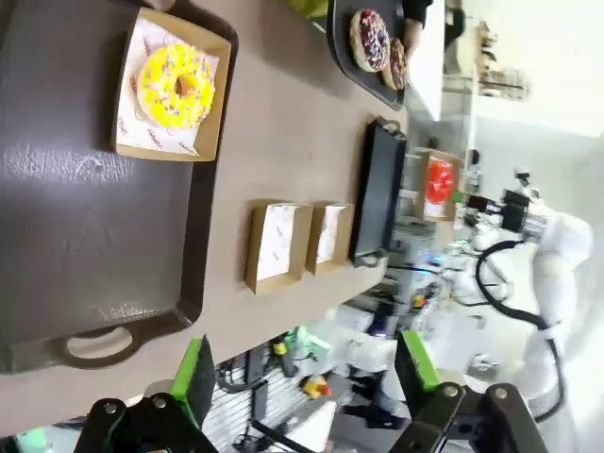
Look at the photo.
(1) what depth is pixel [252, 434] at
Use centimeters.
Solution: Around 86.6 cm
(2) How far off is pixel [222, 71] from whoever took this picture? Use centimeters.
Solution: Around 36.1 cm
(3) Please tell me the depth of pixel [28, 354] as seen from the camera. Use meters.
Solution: Around 0.248 m
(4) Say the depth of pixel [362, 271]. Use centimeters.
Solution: Around 97.3 cm
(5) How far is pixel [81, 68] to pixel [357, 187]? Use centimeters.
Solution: Around 66.9 cm
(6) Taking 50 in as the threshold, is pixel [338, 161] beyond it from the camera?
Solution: No
